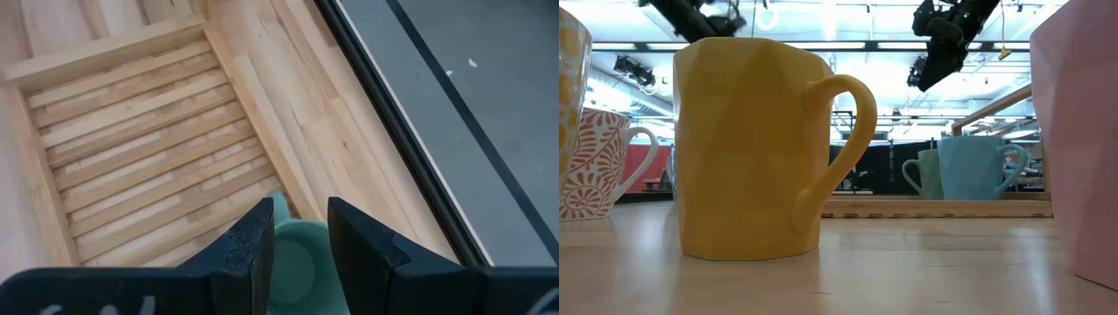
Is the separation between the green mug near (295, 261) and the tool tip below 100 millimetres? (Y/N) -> N
